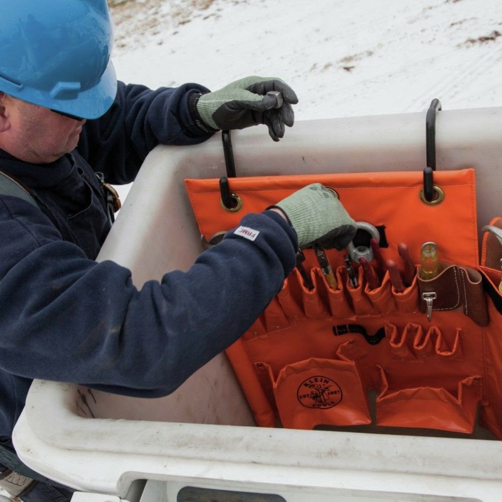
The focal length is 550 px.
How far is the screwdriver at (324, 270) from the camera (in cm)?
113.2
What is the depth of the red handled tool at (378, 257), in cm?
111.0
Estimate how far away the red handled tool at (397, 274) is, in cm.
108.8
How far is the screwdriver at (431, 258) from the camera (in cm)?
106.0
